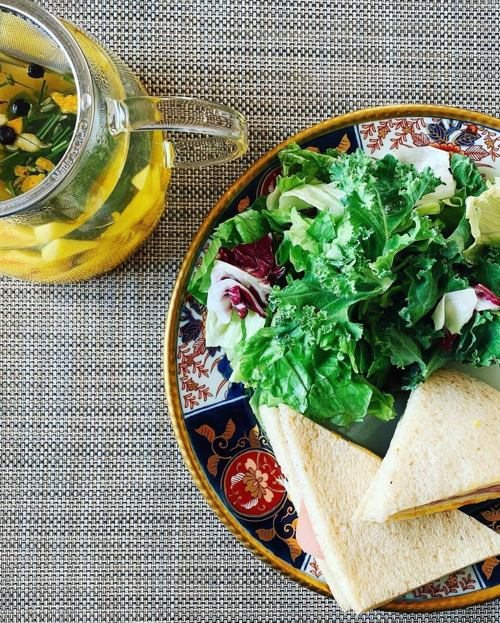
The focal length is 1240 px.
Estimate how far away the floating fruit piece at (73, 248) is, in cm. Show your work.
Opposite edges: (41, 255), (99, 242)
Real size: about 2.7 cm
Size in the image = sqrt((99 - 41)^2 + (255 - 242)^2) = 59 px
Depth = focal length * real size / size in the image = 1240 * 2.7 / 59 = 56.7 cm
